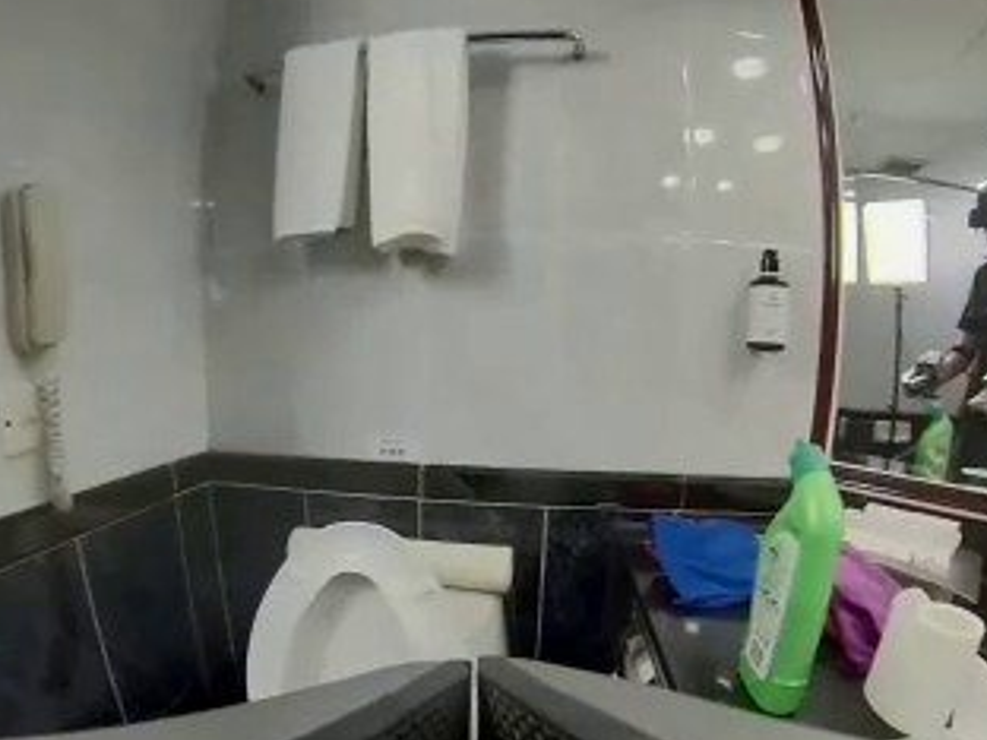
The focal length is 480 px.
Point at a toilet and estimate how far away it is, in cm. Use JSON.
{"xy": [359, 599], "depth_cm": 66.4}
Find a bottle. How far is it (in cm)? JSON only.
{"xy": [801, 542], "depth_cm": 32.6}
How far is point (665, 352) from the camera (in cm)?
76.1
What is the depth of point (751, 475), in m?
0.763
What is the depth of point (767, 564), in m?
0.375
